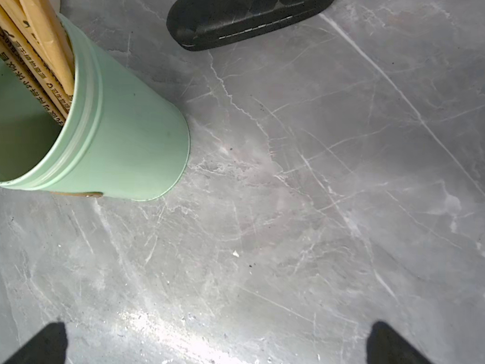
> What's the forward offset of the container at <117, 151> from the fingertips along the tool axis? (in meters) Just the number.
0.133
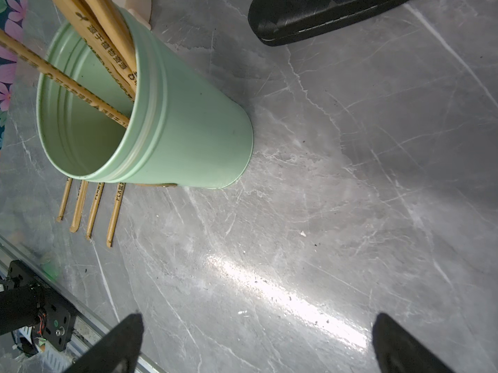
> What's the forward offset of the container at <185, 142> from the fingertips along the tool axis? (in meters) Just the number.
0.103
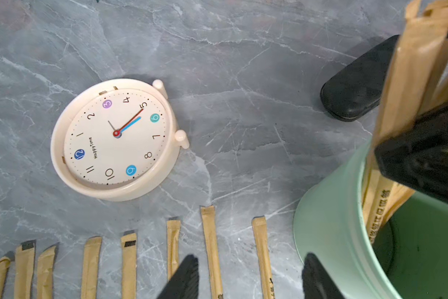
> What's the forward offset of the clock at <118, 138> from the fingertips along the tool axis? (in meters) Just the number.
0.168
